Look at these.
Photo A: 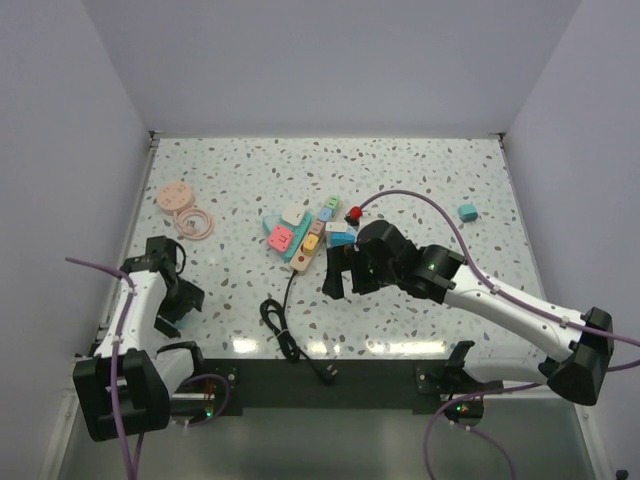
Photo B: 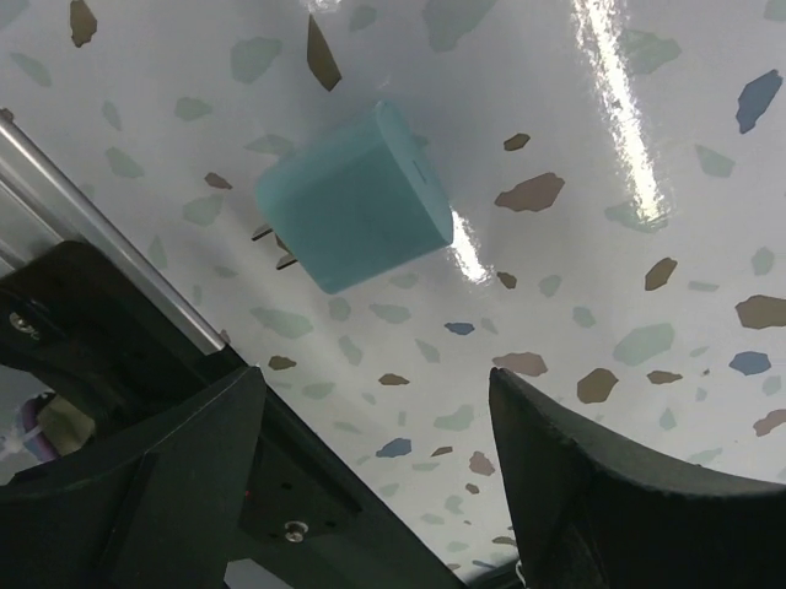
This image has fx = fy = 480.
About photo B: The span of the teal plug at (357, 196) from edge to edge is 4.8 centimeters.
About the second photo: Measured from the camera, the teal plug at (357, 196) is 12.6 centimeters away.
